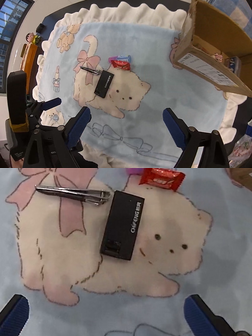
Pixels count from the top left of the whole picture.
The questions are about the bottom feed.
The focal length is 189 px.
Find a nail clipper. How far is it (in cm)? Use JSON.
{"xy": [71, 193], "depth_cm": 17.8}
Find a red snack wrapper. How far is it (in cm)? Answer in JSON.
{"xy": [161, 178], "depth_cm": 17.4}
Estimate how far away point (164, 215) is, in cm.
19.3
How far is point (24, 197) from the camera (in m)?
0.17
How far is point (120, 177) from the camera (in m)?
0.19
